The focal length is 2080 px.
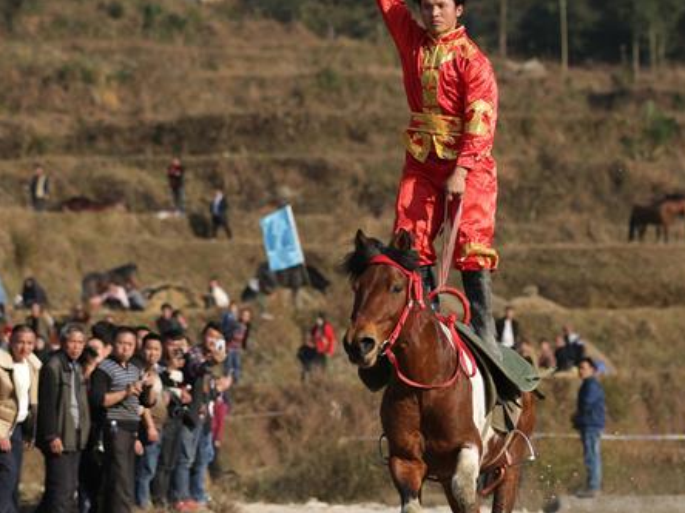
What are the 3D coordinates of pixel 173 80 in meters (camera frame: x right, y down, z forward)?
(-6.20, -6.46, 76.94)

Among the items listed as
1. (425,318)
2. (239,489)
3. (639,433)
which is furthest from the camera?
(639,433)

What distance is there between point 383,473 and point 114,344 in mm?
8945

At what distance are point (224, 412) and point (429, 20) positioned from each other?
1591 centimetres

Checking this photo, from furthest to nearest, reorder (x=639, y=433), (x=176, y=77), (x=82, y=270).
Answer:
(x=176, y=77) → (x=82, y=270) → (x=639, y=433)

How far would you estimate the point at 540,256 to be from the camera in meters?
54.1

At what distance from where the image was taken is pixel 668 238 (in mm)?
61053

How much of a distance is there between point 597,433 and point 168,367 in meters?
8.30

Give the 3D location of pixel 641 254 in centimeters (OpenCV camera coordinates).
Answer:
(778, -4, 5413)

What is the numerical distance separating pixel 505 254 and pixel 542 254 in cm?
102

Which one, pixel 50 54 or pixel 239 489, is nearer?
pixel 239 489

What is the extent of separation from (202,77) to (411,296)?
2602 inches

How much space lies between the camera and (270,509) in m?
26.3

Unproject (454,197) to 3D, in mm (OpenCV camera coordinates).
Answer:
(695, -364, 12939)

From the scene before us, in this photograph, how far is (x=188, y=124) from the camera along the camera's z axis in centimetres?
6986

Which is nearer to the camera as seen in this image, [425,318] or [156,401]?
[425,318]

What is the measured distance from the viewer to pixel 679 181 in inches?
2655

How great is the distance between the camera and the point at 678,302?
5295cm

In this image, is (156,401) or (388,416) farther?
(156,401)

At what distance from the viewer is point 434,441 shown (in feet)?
40.8

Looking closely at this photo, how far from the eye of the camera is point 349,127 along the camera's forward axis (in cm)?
7006

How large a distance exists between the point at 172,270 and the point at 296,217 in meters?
6.16

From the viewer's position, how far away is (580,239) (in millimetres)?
61012
